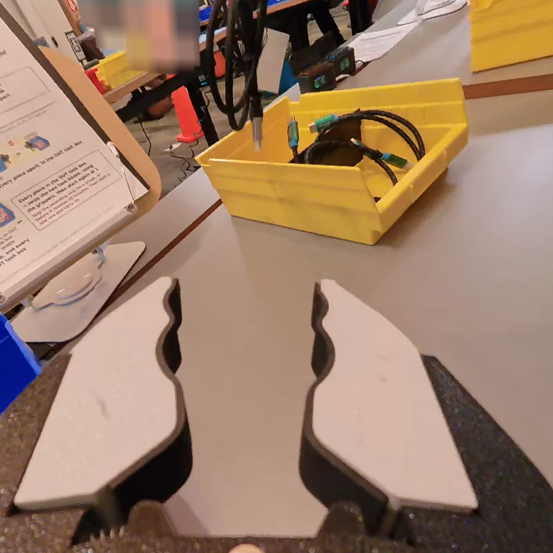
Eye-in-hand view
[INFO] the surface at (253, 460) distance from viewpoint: 28 cm
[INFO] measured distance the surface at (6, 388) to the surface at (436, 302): 46 cm
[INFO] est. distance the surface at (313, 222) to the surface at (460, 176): 20 cm
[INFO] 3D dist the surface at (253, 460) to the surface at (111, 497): 25 cm
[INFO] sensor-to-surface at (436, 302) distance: 36 cm
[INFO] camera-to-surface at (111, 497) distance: 6 cm
